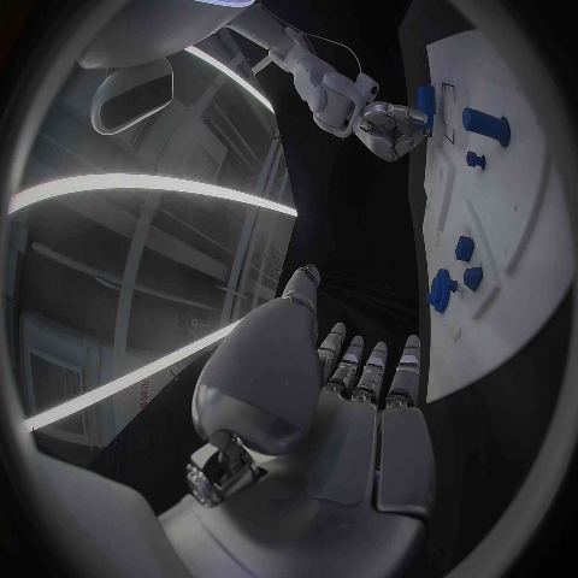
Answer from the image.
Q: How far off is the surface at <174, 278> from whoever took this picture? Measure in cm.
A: The camera is 197.2 cm from the surface at <174, 278>.
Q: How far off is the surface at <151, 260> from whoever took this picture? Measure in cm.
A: The camera is 162.3 cm from the surface at <151, 260>.
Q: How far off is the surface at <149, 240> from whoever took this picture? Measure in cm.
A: The camera is 154.8 cm from the surface at <149, 240>.
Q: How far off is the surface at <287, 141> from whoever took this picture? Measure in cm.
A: The camera is 142.7 cm from the surface at <287, 141>.
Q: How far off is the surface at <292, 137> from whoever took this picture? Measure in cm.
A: The camera is 136.8 cm from the surface at <292, 137>.
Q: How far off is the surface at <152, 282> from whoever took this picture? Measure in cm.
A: The camera is 168.9 cm from the surface at <152, 282>.
